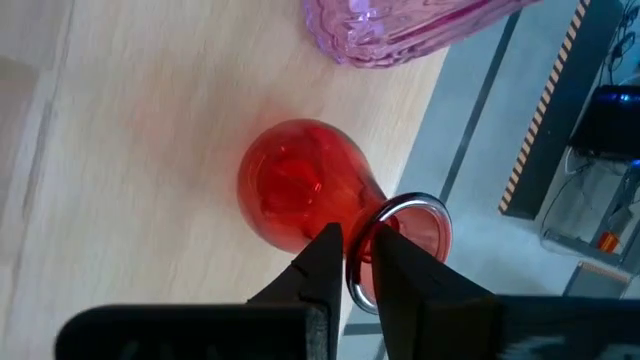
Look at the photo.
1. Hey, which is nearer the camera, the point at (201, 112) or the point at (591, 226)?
the point at (201, 112)
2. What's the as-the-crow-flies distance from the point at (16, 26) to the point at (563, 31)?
2.43 m
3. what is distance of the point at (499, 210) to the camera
2.06 m
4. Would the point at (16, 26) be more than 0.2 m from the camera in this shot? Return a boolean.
false
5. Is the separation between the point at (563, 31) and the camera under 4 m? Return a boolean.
true
